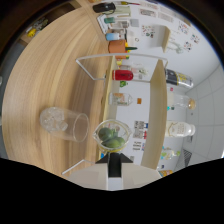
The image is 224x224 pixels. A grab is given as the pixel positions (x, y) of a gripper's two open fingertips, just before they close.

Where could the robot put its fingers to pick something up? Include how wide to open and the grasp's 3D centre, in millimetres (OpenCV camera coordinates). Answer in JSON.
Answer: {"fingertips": [[66, 144], [74, 106]], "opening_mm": 86, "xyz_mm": [-92, 28, 174]}

